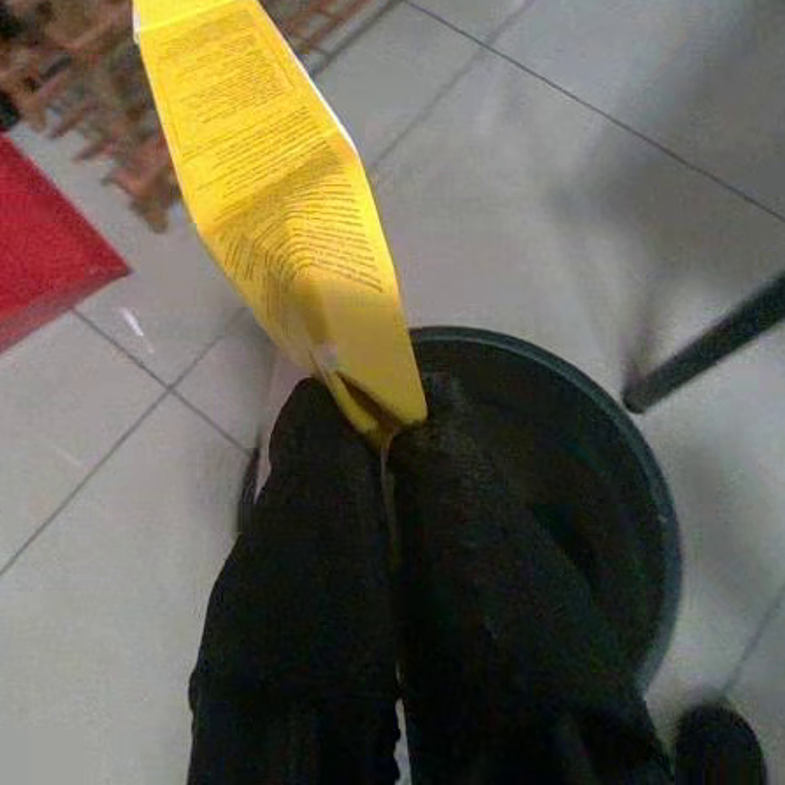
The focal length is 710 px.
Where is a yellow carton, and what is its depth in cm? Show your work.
Position in the image: (266, 187)
Opposite edges: (202, 242), (360, 162)
Span in the image = sqrt((360 - 202)^2 + (242 - 162)^2) = 177 px
Real span: about 3.2 cm
Depth = focal length * real span / span in the image = 710 * 3.2 / 177 = 12.8 cm
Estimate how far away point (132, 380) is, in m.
0.705
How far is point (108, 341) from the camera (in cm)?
71.8
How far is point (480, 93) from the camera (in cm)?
80.3
